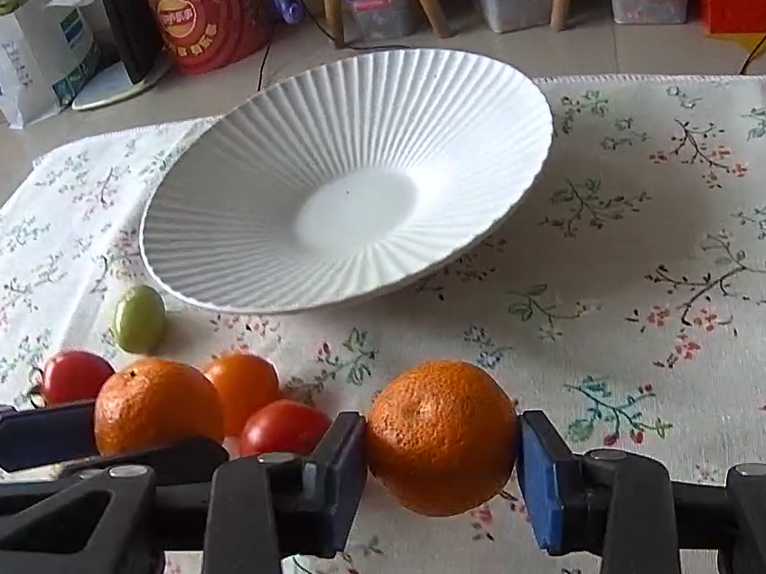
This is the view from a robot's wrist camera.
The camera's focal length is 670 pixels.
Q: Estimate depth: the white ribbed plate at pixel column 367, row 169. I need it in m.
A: 0.366 meters.
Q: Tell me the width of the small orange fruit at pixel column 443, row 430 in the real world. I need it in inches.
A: 1.2 inches.
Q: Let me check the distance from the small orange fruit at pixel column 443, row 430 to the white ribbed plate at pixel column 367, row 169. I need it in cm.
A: 25.6 centimeters.
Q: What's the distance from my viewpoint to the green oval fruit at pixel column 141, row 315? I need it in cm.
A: 30.2 centimeters.
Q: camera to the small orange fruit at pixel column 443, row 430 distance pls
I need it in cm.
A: 12.9 centimeters.
